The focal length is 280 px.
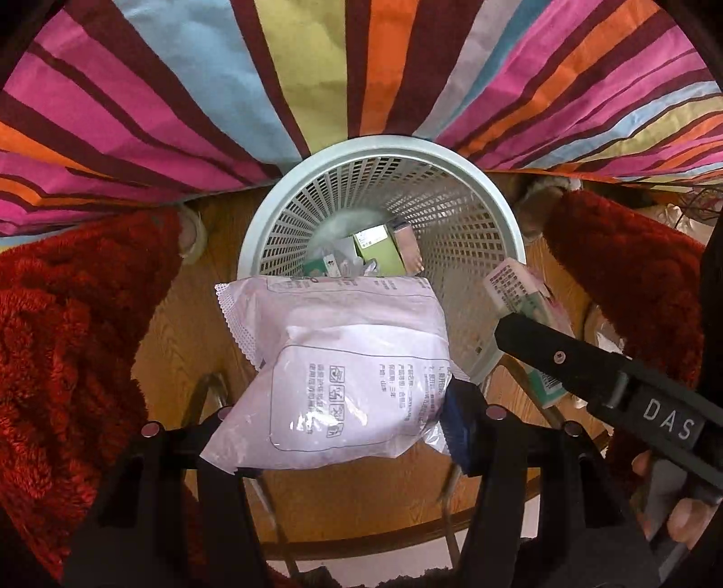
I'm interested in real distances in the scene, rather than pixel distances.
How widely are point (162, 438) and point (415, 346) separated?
0.275ft

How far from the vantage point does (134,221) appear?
18.3 cm

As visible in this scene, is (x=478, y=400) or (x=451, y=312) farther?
(x=451, y=312)

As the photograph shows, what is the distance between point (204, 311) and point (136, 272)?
0.868 ft

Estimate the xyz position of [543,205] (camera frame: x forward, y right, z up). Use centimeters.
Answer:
(36.7, 29.7, 14.5)

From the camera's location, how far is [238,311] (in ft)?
0.31

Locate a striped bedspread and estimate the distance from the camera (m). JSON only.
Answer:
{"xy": [316, 68], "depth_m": 0.086}

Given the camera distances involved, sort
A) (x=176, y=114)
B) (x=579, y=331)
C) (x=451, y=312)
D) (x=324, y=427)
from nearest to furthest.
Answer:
(x=324, y=427) < (x=176, y=114) < (x=451, y=312) < (x=579, y=331)

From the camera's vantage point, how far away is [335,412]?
0.220 feet

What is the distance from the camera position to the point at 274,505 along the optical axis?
1.785ft

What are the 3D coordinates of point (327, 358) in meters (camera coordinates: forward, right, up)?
(0.072, -0.009, -0.017)

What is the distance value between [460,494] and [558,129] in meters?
0.85

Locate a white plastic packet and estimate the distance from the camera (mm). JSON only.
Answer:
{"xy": [343, 367], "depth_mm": 73}

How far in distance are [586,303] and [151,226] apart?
834 mm

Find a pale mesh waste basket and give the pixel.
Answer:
(384,153)

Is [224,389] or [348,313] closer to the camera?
[348,313]

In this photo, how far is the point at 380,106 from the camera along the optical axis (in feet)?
0.42

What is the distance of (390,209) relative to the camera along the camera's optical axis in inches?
14.50

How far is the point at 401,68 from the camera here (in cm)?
9.2

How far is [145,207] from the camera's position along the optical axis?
19.7 centimetres

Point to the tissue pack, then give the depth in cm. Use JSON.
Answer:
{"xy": [519, 298], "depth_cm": 11.4}
